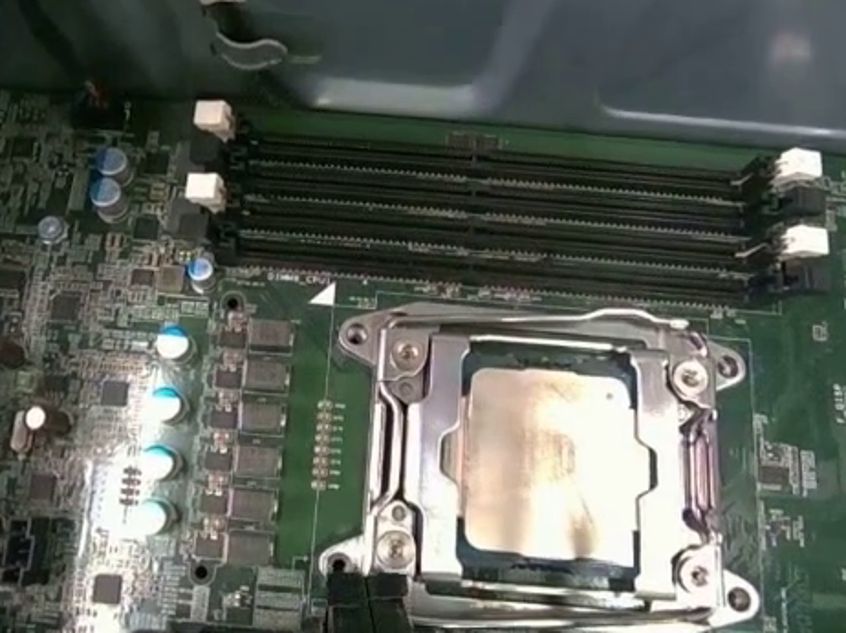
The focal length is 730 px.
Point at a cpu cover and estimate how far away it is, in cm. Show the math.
Location: (401, 436)
Edges: (539, 628), (550, 313)
Size in pixels = sqrt((550 - 539)^2 + (628 - 313)^2) = 315 px
True size ≈ 7.5 cm
Depth = focal length * true size / size in pixels = 730 * 7.5 / 315 = 17.4 cm
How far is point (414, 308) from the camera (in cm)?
18.5
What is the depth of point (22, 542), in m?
0.17
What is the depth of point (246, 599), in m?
0.17
